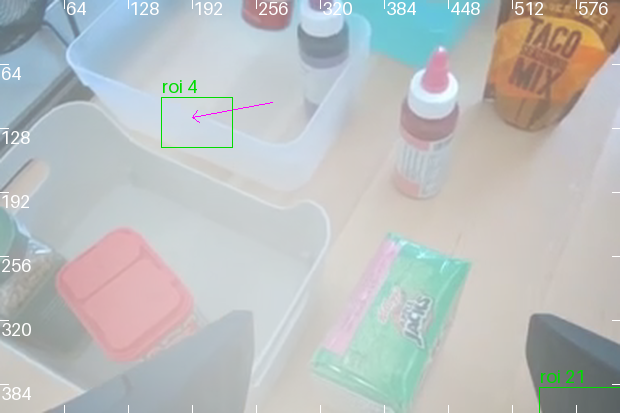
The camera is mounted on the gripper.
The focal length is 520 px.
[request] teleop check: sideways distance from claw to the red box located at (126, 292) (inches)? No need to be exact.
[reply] left: 5 inches
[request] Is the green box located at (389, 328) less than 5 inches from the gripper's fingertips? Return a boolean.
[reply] true
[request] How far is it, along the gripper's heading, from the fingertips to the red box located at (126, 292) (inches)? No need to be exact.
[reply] 5 inches
